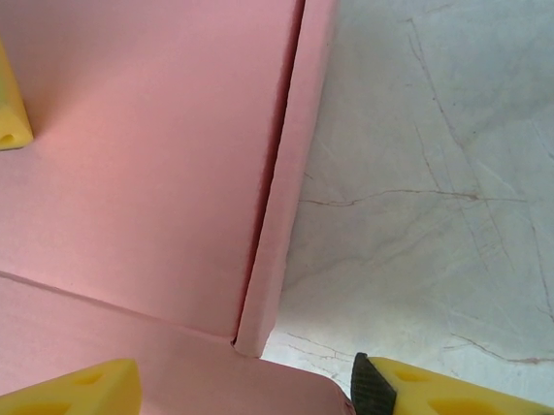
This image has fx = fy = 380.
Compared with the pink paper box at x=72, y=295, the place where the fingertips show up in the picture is lower.
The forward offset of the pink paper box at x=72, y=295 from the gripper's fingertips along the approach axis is 2.6 centimeters.
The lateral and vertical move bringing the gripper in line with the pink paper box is 5.2 centimeters left and 0.6 centimeters up.
